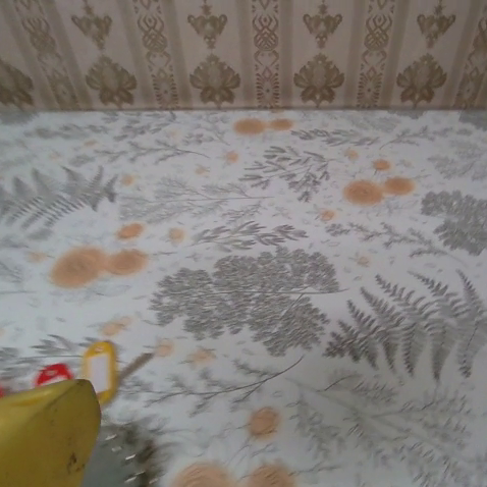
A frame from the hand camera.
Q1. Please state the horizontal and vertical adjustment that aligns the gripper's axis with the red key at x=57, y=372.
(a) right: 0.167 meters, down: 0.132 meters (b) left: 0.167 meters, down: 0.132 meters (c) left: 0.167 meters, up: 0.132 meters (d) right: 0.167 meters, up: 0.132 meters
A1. b

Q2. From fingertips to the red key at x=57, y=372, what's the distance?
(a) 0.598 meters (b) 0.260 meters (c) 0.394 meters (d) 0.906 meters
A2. b

